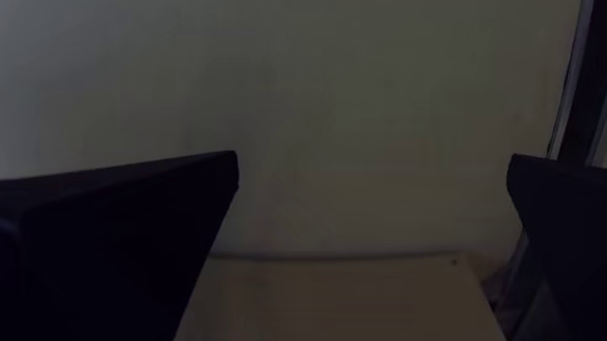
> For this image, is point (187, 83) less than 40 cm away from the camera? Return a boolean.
false
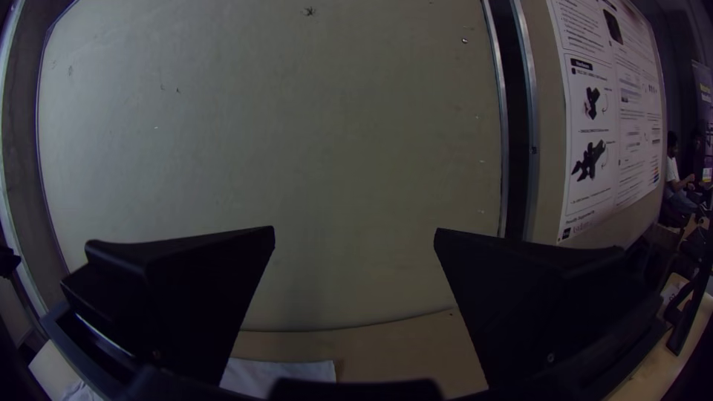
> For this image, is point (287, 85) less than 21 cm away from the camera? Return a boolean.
false
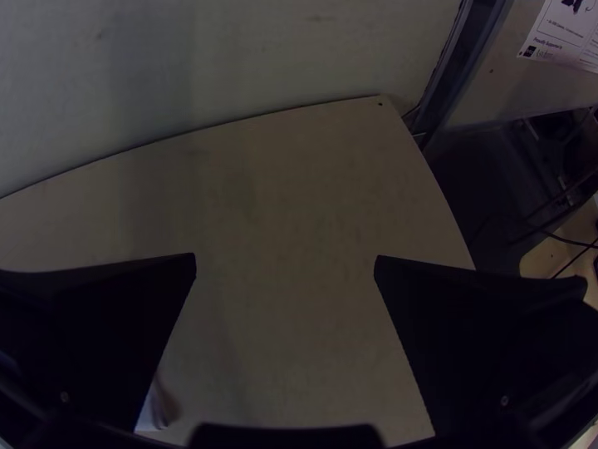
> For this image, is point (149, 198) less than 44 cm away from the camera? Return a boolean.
true
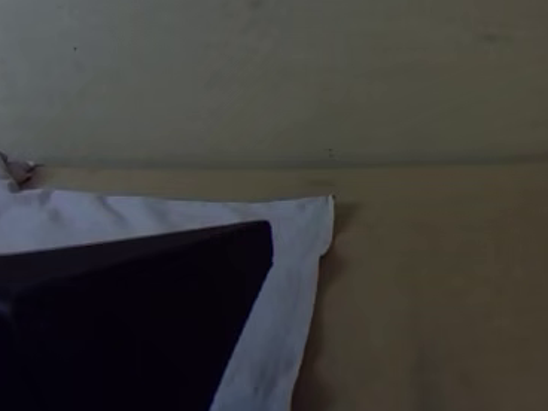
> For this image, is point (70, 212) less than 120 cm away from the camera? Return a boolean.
true
